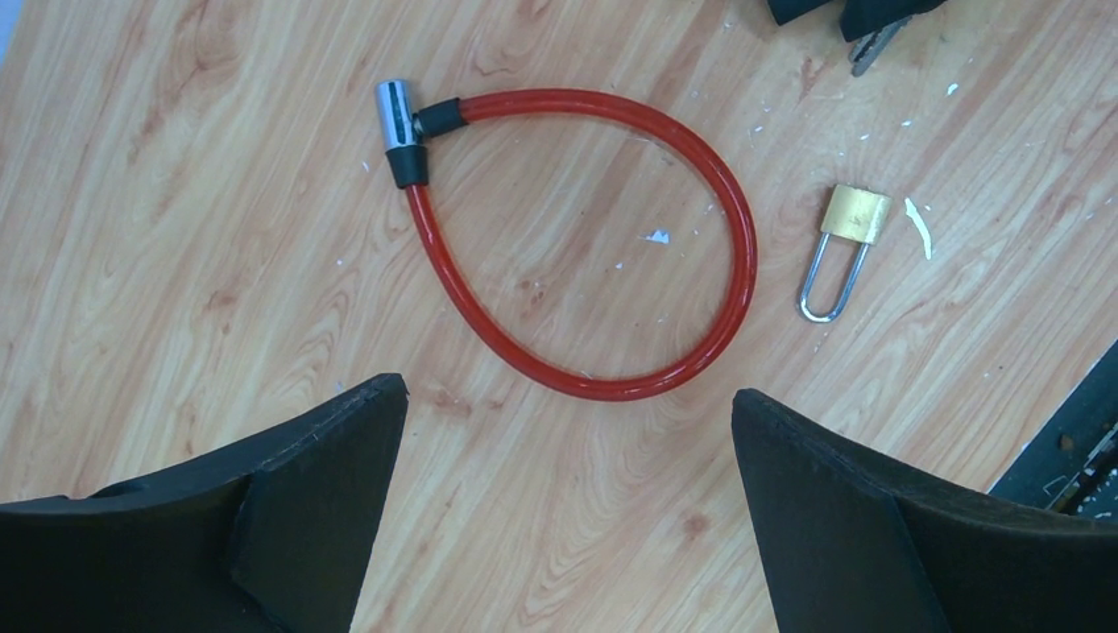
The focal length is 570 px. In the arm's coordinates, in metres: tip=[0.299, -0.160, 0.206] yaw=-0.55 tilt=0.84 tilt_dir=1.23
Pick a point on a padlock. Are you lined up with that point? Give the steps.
Padlock: at (856, 214)
Spot straight below the gripper: (645, 335)
Offset right in the picture ≈ 0.109 m
Offset up in the picture ≈ 0.068 m
Picture right, in the arm's axes = (cos(yaw), sin(yaw)) = (cos(-0.55), sin(-0.55)) = (0.853, -0.523)
Picture up, in the arm's axes = (-sin(yaw), cos(yaw)) = (0.523, 0.853)
Move = offset right × picture right + offset up × picture up = 0.109 × (0.853, -0.523) + 0.068 × (0.523, 0.853) = (0.129, 0.001) m
New position = tip + move = (0.299, -0.160) + (0.129, 0.001) = (0.428, -0.159) m
Distance to move = √(0.129² + 0.001²) = 0.129 m
Lined up (within 0.02 m)? 0.129 ≥ 0.02, so no
